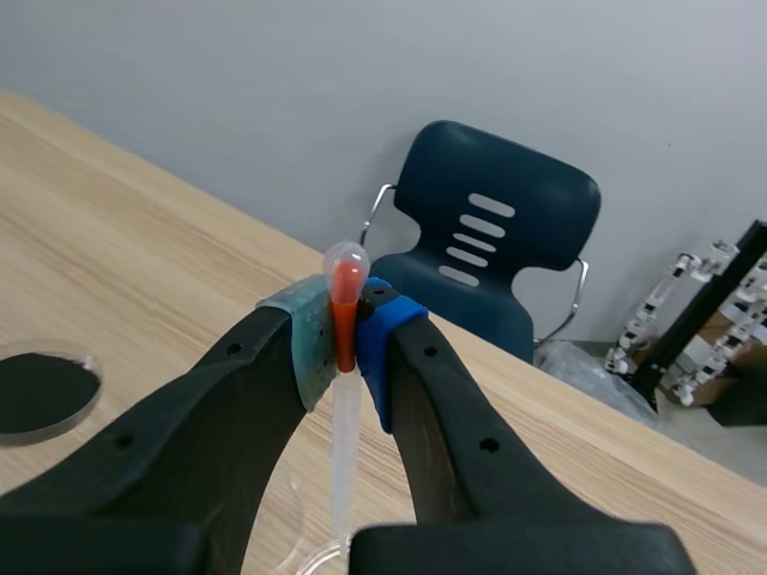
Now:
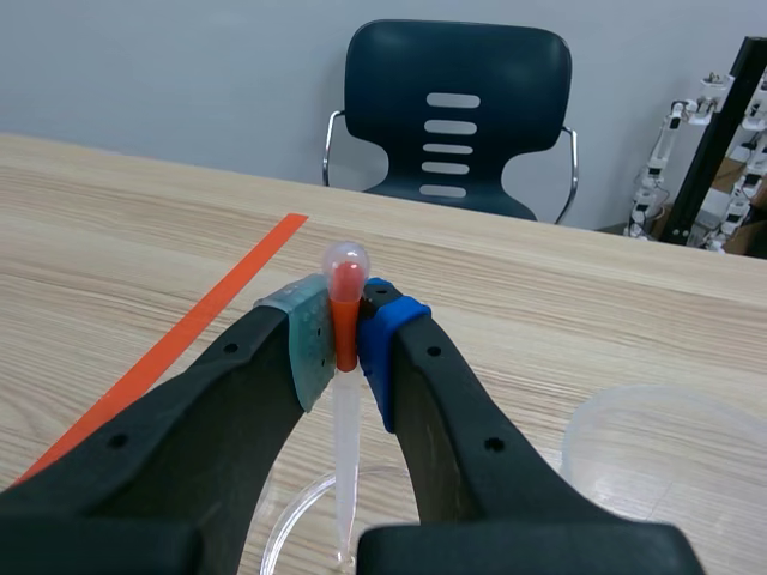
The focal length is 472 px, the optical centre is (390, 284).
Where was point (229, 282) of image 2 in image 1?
hidden
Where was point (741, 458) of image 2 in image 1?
out of view
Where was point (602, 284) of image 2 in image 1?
[565, 434]
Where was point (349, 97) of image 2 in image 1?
[404, 176]
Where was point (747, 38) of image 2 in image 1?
[757, 222]
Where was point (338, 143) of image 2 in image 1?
[382, 210]
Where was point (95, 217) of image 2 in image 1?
[189, 255]
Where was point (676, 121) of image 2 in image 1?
[679, 271]
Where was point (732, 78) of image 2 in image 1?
[737, 250]
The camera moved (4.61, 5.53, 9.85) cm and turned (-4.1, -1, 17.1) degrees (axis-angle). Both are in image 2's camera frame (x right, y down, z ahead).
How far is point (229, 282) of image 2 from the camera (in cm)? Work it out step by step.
Match in image 1: hidden, so can't triangulate
Estimated depth ≈ 33.7 cm
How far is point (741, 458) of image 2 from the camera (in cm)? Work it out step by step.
Match in image 1: out of view, so can't triangulate
Estimated depth ≈ 23.7 cm
